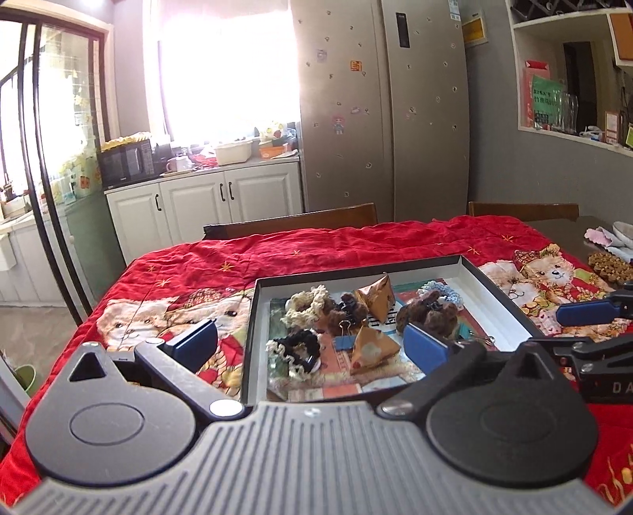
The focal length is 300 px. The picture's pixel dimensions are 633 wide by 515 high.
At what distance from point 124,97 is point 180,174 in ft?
3.154

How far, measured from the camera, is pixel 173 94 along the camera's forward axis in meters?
1.866

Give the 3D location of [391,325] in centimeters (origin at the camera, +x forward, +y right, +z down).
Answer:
(35.2, 9.8, 9.2)

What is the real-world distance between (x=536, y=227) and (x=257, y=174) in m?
1.507

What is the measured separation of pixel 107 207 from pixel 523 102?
2.682 m

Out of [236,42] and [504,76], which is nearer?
[504,76]

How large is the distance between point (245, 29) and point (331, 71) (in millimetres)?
1131

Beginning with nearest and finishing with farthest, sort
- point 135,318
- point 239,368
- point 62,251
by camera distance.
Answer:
1. point 239,368
2. point 135,318
3. point 62,251

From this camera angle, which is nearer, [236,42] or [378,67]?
[378,67]

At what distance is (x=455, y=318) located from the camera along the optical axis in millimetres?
302

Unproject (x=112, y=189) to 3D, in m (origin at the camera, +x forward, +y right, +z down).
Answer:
(1.654, -1.383, -0.431)

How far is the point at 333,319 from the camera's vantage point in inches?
13.13

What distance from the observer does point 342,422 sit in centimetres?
5.6

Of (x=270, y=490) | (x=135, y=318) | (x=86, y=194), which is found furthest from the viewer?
(x=86, y=194)

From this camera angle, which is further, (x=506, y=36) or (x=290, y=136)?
(x=290, y=136)

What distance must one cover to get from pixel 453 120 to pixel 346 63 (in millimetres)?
635

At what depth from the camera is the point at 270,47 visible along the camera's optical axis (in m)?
1.779

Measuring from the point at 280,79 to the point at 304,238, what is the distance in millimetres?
1794

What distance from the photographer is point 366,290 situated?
37.3 cm

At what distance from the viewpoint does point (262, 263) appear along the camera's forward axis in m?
0.534

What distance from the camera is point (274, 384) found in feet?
0.913

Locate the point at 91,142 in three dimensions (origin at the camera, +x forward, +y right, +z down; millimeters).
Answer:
(1601, -1642, -806)

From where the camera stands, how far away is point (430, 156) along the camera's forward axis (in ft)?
4.586
